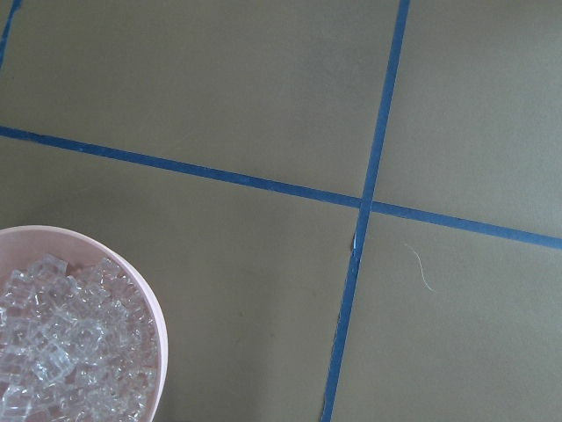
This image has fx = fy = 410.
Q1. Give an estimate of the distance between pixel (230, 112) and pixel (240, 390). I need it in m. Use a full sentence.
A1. The distance from pixel (230, 112) to pixel (240, 390) is 0.267 meters.

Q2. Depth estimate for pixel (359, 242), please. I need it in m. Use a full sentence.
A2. From the lens, pixel (359, 242) is about 0.389 meters away.

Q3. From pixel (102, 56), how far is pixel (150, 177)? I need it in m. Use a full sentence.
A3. A string stretched from pixel (102, 56) to pixel (150, 177) would measure 0.139 meters.

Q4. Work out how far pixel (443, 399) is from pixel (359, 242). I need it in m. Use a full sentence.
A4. Taking depth into account, pixel (443, 399) and pixel (359, 242) are 0.161 meters apart.

